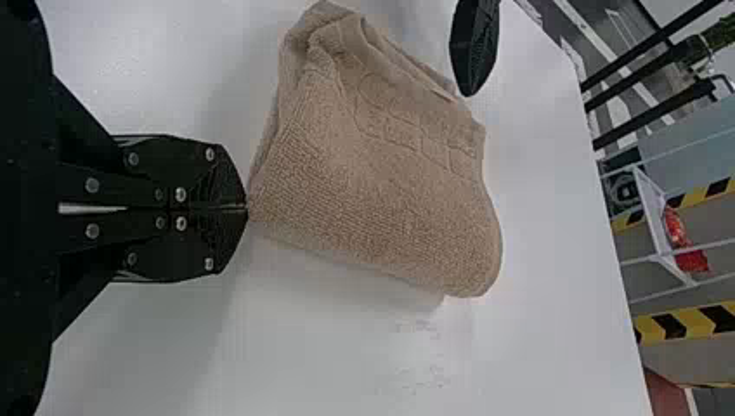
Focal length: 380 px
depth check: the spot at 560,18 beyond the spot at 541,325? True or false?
True.
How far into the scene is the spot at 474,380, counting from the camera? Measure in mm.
264
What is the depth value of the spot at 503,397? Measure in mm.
274
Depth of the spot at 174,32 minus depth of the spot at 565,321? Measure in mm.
-122
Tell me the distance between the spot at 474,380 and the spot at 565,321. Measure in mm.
152
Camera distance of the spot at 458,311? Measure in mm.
283
